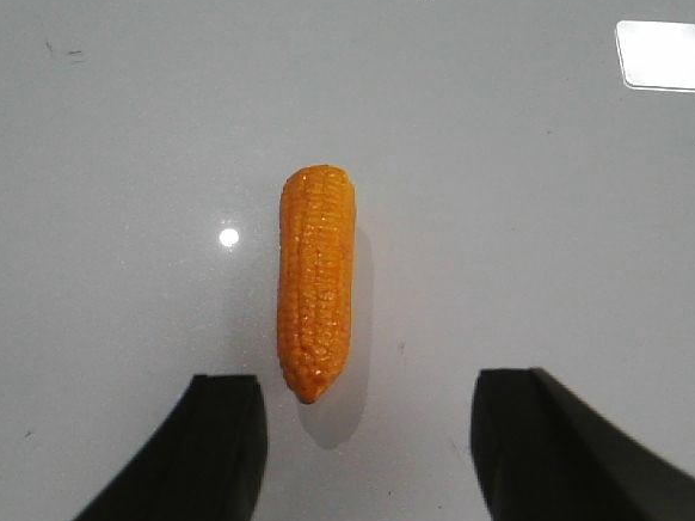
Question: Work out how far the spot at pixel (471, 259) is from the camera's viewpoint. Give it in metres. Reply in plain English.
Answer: About 0.359 meters.

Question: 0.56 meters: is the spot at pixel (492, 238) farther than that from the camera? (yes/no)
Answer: no

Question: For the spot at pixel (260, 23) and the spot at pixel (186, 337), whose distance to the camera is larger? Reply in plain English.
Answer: The spot at pixel (260, 23) is the more distant one.

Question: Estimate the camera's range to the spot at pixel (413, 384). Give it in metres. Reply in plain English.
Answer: Around 0.322 meters.

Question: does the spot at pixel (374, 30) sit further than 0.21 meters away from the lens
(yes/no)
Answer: yes

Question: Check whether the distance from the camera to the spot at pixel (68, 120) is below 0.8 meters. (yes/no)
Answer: yes

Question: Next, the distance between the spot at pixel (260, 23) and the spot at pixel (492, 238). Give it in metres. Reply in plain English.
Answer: Roughly 0.251 meters.

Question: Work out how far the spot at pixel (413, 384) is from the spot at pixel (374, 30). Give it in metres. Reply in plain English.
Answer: Straight line: 0.280 meters.

